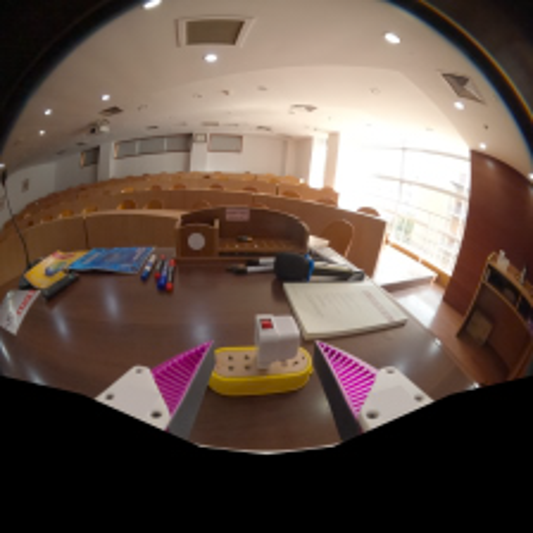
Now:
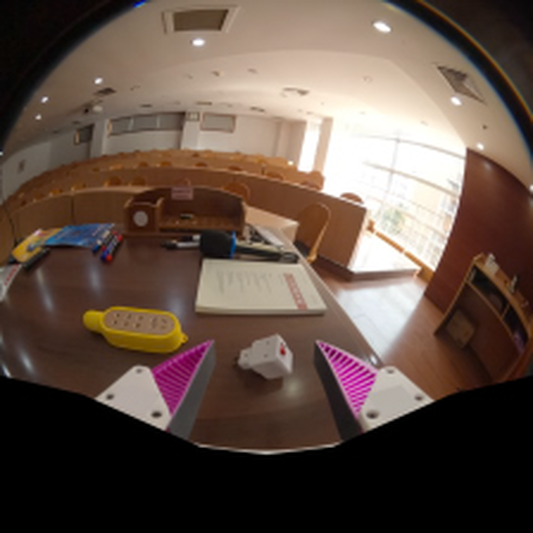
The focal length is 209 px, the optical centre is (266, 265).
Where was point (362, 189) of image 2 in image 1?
[375, 201]
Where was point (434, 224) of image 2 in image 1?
[444, 229]
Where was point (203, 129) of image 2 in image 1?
[211, 151]
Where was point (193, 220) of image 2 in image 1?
[253, 242]
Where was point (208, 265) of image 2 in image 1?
[292, 289]
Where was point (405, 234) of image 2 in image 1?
[419, 242]
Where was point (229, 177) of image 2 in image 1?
[248, 198]
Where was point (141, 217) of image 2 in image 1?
[197, 240]
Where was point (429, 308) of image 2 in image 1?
[449, 312]
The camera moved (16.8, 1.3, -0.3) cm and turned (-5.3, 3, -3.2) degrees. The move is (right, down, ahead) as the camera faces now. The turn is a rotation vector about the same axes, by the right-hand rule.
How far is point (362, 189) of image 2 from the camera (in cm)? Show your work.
Same point in image 1: (375, 201)
Lens distortion: too large to triangulate
Estimated depth ≈ 463.8 cm
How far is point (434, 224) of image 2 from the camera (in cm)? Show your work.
Same point in image 1: (444, 229)
Lens distortion: too large to triangulate
Estimated depth ≈ 285.0 cm
